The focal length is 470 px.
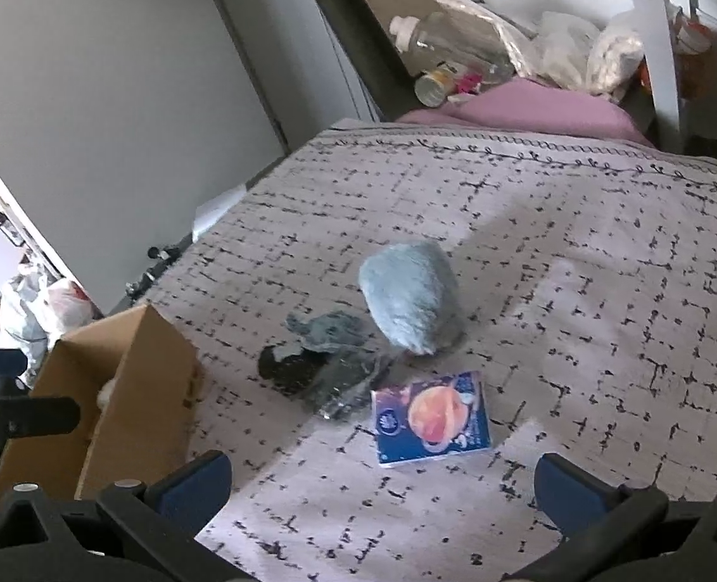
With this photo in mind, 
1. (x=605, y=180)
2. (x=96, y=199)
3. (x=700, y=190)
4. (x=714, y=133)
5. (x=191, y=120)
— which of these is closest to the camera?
(x=700, y=190)

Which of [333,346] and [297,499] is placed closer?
[297,499]

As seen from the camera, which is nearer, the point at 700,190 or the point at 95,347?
the point at 700,190

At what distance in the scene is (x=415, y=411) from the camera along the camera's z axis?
29.0cm

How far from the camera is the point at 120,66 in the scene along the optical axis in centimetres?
123.8

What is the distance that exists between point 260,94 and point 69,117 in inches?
28.44

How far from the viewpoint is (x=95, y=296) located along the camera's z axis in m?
1.390

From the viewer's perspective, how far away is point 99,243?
53.48 inches

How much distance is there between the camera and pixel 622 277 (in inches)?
13.44

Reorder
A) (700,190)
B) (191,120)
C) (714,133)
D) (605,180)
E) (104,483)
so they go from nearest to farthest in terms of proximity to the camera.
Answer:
(104,483) → (700,190) → (605,180) → (714,133) → (191,120)

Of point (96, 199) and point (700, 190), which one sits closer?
point (700, 190)

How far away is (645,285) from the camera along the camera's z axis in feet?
1.065

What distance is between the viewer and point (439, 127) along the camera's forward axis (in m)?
0.624

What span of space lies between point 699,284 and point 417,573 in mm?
301

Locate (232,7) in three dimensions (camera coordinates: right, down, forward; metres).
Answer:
(-0.444, -0.994, 1.394)

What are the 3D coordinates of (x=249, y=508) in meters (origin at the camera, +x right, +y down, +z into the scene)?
(-0.080, 0.154, 0.308)

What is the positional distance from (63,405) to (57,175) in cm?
134.1

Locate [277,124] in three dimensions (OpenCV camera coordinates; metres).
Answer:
(-0.313, -0.648, 1.738)

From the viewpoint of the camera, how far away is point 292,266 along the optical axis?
522 millimetres

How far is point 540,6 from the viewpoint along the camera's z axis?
0.833 meters

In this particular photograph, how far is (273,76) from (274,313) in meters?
1.352

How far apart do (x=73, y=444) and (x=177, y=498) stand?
0.424 m

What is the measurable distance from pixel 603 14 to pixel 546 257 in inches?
28.76
